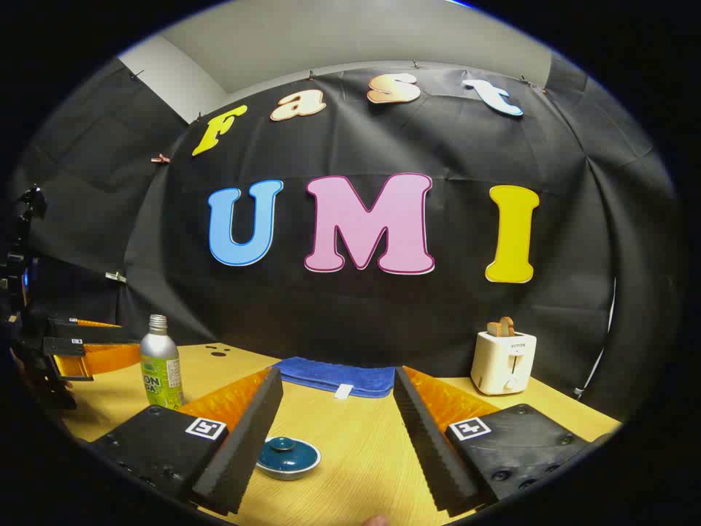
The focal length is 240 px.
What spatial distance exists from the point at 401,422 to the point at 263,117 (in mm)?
1449

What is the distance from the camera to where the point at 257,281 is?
83.3 centimetres

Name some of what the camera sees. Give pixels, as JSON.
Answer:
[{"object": "teal teacup lid", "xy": [288, 456]}]

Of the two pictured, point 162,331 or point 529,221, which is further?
point 529,221

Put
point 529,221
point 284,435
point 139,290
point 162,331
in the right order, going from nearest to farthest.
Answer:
point 162,331 → point 284,435 → point 529,221 → point 139,290

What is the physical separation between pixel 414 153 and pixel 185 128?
165.1cm

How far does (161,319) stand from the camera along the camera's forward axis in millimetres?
281

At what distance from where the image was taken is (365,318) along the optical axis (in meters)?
0.73

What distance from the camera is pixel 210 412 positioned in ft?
0.25

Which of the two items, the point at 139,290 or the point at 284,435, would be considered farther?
the point at 139,290

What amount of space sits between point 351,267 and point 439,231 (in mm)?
302

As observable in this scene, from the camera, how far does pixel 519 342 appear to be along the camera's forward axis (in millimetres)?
413

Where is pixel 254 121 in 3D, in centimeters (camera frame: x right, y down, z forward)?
(-48.3, -83.8, 93.9)

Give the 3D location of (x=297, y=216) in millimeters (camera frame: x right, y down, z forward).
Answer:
(-186, -187, 803)

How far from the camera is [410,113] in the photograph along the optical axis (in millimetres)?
734

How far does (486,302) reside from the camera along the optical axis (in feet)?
2.02

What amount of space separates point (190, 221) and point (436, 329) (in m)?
1.18

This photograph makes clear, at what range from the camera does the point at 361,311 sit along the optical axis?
733 mm
